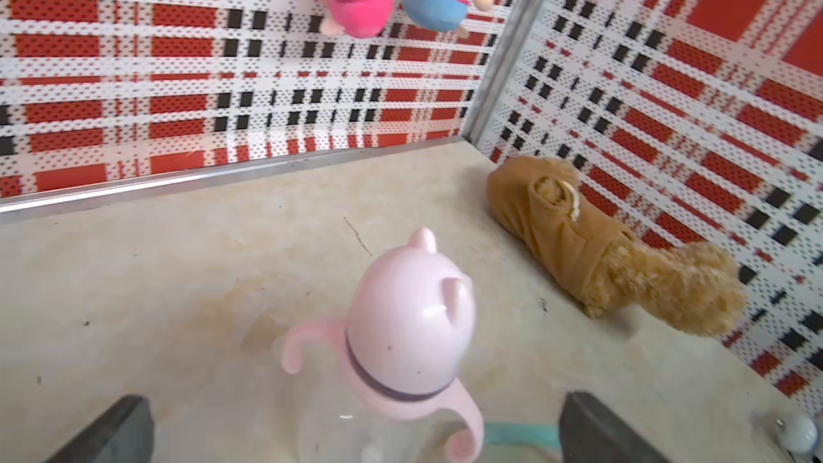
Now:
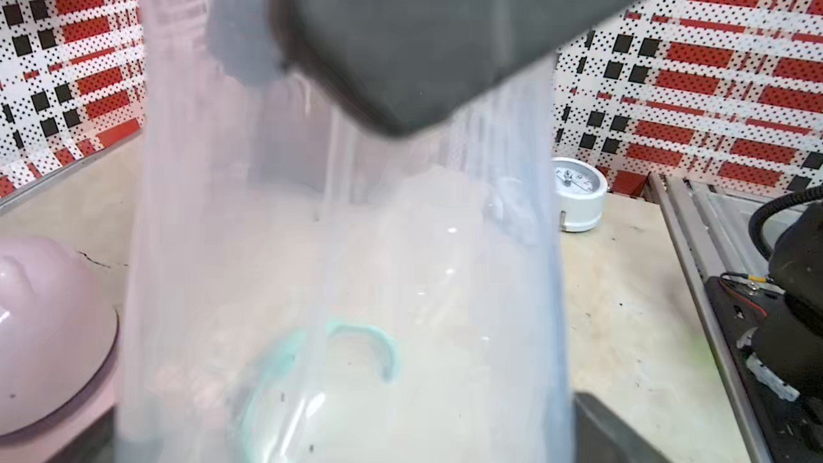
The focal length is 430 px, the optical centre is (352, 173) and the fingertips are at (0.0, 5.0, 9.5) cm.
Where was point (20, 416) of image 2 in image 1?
[408, 384]
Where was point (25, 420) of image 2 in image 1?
[408, 388]
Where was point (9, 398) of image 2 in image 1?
[416, 372]
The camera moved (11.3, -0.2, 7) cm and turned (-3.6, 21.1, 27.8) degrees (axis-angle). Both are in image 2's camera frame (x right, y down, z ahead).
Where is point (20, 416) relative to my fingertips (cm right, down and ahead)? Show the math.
In image 1: (408, 384)
Lens distortion: small
With the camera's turn undone = (408, 384) rotated by (3.6, -21.1, -27.8) degrees = (337, 338)
Shift in x = 337 − 20 = 317 px
Pixels from centre = 337 − 352 = -15 px
Depth = (focal length × move right − pixels from centre × move ahead) ÷ shift = (430 × 11.3 − (-15) × 7) ÷ 317 = (4859 − (-105)) ÷ 317 = 4964 ÷ 317 = 15.7 cm
Right of the camera ≈ -12.2 cm
Down from the camera ≈ 8.4 cm
Offset = (right, down, depth) − fingertips = (-12.2, 8.4, 15.7) − (0.0, 5.0, 9.5) = (-12.2, 3.4, 6.2) cm
Between the fingers? no
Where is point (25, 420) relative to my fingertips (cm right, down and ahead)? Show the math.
In image 1: (408, 388)
Lens distortion: small
With the camera's turn undone = (408, 388) rotated by (3.6, -21.1, -27.8) degrees = (339, 341)
Shift in x = 339 − 25 = 314 px
Pixels from centre = 339 − 352 = -13 px
Depth = (focal length × move right − pixels from centre × move ahead) ÷ shift = (430 × 11.3 − (-13) × 7) ÷ 314 = (4859 − (-91)) ÷ 314 = 4950 ÷ 314 = 15.8 cm
Right of the camera ≈ -12.1 cm
Down from the camera ≈ 8.5 cm
Offset = (right, down, depth) − fingertips = (-12.1, 8.5, 15.8) − (0.0, 5.0, 9.5) = (-12.1, 3.5, 6.3) cm
Between the fingers? no
